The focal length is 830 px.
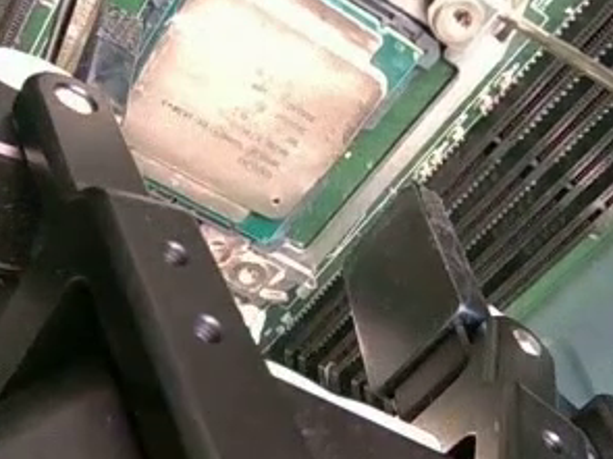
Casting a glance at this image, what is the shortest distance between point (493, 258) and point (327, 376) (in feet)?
0.164

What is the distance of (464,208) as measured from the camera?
18.8 cm

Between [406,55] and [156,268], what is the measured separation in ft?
0.303

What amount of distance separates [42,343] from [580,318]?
0.462 feet

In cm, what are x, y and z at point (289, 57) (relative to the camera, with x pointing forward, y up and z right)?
(15.6, 3.2, -0.3)

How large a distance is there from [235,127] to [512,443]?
0.087 m

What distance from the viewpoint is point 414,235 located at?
14.8 centimetres

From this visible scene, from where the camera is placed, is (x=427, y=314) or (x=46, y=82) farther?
(x=427, y=314)

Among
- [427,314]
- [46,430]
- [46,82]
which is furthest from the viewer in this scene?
[427,314]

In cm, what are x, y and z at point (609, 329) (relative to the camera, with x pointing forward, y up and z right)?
(19.0, -2.2, 6.6)

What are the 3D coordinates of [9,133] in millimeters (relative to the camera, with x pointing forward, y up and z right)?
(110, 13, -41)

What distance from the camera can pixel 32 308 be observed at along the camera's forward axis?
9.6cm

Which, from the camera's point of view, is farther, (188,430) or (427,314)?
(427,314)

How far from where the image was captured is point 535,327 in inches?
8.20

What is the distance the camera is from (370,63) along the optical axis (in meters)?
0.161

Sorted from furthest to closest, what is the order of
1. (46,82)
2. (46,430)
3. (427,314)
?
(427,314) > (46,82) > (46,430)

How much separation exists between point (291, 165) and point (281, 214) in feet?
0.043

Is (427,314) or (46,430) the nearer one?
(46,430)

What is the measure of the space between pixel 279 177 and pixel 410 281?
4.2cm

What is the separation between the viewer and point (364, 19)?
15.8 cm

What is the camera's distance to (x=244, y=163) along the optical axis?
0.169 m

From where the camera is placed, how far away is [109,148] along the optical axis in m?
0.107

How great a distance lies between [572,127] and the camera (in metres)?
0.178
